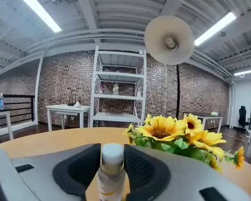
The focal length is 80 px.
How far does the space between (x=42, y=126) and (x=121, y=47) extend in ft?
11.314

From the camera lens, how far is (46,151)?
0.168 m

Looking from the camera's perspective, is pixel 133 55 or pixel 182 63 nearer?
pixel 133 55

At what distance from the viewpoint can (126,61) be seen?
181.4 cm

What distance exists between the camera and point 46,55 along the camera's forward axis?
1795mm

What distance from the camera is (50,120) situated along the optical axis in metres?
1.183

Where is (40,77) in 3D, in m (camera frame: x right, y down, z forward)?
(-2.844, -0.849, 1.784)

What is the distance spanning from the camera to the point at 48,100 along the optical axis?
1.841 m

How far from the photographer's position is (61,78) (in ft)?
6.276

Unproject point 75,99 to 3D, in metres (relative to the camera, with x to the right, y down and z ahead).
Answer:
(-1.389, -0.033, 1.983)

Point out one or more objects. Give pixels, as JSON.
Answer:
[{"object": "small bottle", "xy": [111, 184]}]

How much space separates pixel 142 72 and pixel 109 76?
1.047 m

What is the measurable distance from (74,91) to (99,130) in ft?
6.631

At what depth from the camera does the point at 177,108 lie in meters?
0.336

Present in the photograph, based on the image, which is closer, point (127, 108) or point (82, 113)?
point (82, 113)

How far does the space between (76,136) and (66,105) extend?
1.825m

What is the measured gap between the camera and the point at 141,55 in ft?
4.966

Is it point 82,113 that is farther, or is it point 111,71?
point 111,71
